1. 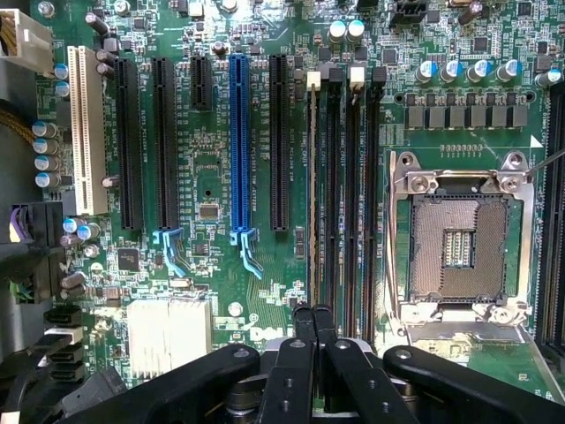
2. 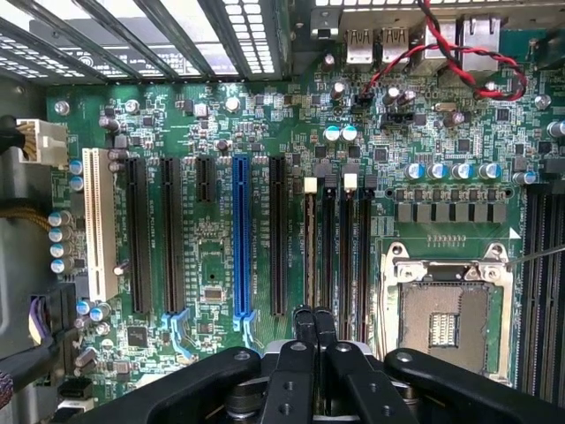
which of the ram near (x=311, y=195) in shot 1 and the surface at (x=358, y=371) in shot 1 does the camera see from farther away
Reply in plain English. Ranking the ram near (x=311, y=195) in shot 1 and the surface at (x=358, y=371) in shot 1 by depth, the farther comes out as the ram near (x=311, y=195) in shot 1.
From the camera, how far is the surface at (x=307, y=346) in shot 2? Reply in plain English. The photo places the surface at (x=307, y=346) in shot 2 at a depth of 10.9 centimeters.
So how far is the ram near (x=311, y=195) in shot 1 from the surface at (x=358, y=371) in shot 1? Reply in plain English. The ram near (x=311, y=195) in shot 1 and the surface at (x=358, y=371) in shot 1 sit about 10.8 centimeters from each other.
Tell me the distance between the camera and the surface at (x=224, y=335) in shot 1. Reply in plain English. Seen from the camera, the surface at (x=224, y=335) in shot 1 lies at a depth of 19.8 centimeters.
